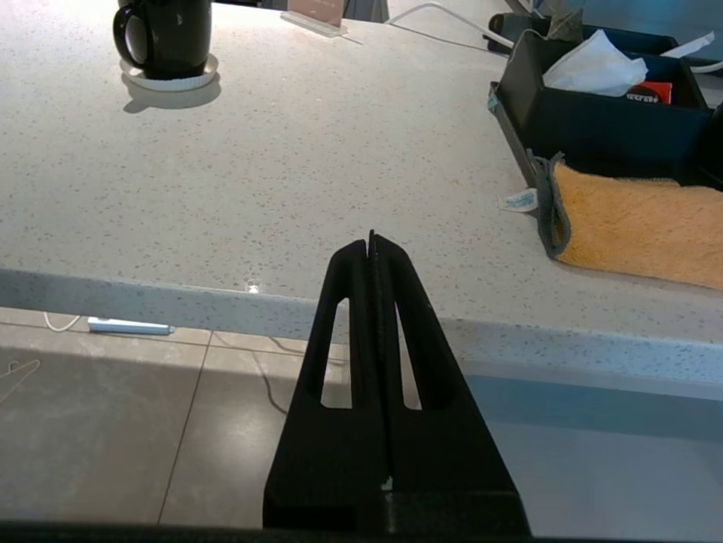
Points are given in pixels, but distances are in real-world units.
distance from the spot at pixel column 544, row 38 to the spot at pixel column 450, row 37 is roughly 23cm
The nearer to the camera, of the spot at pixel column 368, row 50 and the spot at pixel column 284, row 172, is the spot at pixel column 284, row 172.
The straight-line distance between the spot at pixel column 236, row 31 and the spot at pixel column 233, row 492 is 92cm.
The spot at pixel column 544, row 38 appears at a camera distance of 50cm.
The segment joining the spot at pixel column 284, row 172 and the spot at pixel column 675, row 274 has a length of 31cm.
